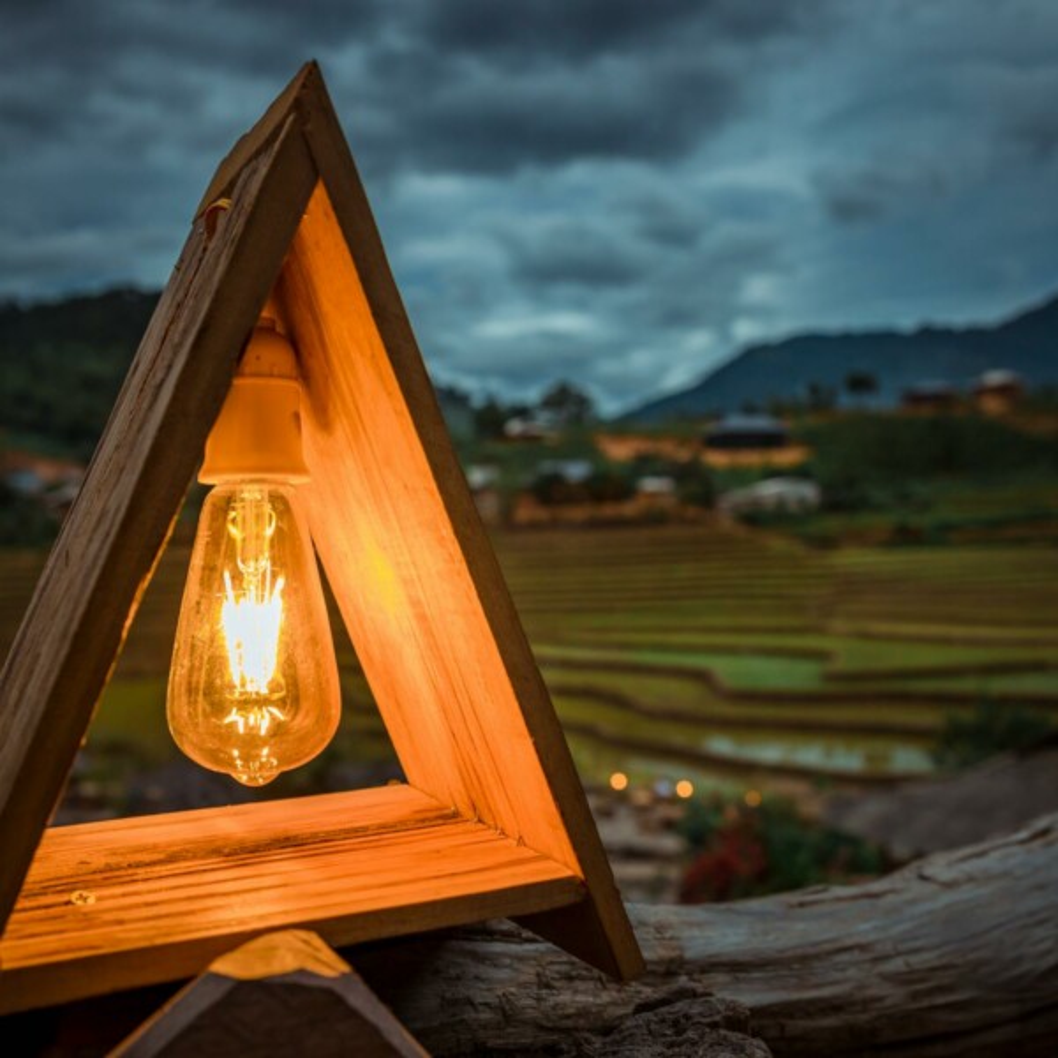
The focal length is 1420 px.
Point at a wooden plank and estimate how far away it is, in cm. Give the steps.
Position in the image: (429, 558)
Opposite edges: (302, 99), (619, 974)
Apparent size = sqrt((619 - 302)^2 + (974 - 99)^2) = 931 px
True size: about 36.0 cm
Distance from the camera = focal length * true size / apparent size = 1420 * 36.0 / 931 = 54.9 cm
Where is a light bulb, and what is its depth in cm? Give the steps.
Position in the image: (253, 598)
Opposite edges: (249, 785), (260, 330)
Apparent size = sqrt((260 - 249)^2 + (785 - 330)^2) = 455 px
True size: about 18.5 cm
Distance from the camera = focal length * true size / apparent size = 1420 * 18.5 / 455 = 57.7 cm
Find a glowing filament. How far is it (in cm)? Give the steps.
Position in the image: (253, 635)
Opposite edges: (249, 695), (253, 582)
Apparent size = sqrt((253 - 249)^2 + (695 - 582)^2) = 113 px
True size: about 4.6 cm
Distance from the camera = focal length * true size / apparent size = 1420 * 4.6 / 113 = 57.8 cm
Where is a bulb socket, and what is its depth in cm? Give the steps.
Position in the image: (260, 417)
Opposite edges: (247, 478), (274, 327)
Apparent size = sqrt((274 - 247)^2 + (478 - 327)^2) = 153 px
True size: about 6.0 cm
Distance from the camera = focal length * true size / apparent size = 1420 * 6.0 / 153 = 55.7 cm
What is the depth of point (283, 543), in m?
0.578
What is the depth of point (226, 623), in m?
0.575
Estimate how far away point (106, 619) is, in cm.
46.9
